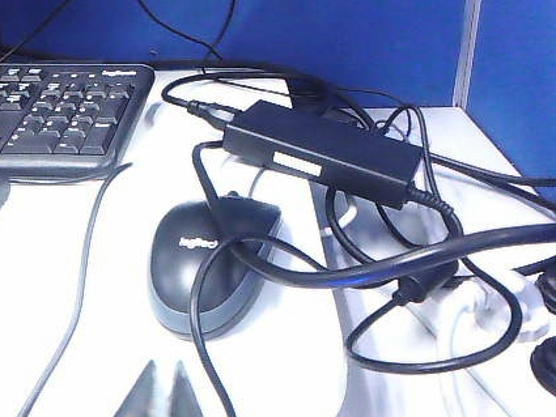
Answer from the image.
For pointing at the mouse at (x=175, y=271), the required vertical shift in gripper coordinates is down.
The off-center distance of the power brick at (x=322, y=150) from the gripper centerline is 0.073 metres right.
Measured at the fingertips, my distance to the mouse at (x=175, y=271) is 0.180 metres.
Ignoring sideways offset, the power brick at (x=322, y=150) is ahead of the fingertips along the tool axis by 0.279 metres.
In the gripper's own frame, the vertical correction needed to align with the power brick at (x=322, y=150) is 0.139 metres down.
